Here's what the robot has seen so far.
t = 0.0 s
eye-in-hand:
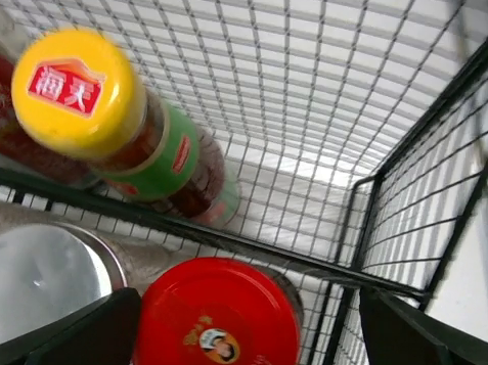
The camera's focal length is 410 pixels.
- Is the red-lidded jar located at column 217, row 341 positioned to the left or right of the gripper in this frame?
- Left.
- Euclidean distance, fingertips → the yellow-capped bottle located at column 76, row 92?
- 0.085 metres.
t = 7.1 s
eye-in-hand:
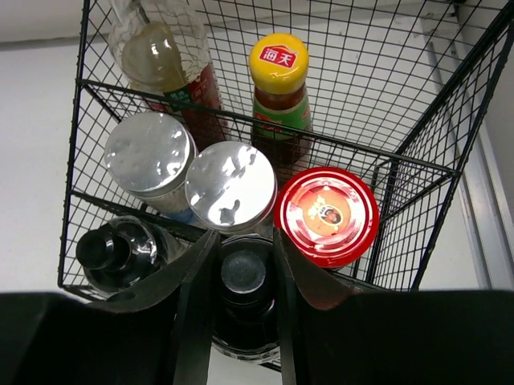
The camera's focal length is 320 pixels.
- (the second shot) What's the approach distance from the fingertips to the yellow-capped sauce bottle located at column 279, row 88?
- 0.073 metres.
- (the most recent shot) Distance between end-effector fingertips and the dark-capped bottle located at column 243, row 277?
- 0.041 metres.
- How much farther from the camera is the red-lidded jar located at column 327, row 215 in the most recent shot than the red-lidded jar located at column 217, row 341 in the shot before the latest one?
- 0.045 metres.
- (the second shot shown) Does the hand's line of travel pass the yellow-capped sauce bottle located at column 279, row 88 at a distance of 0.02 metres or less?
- No.
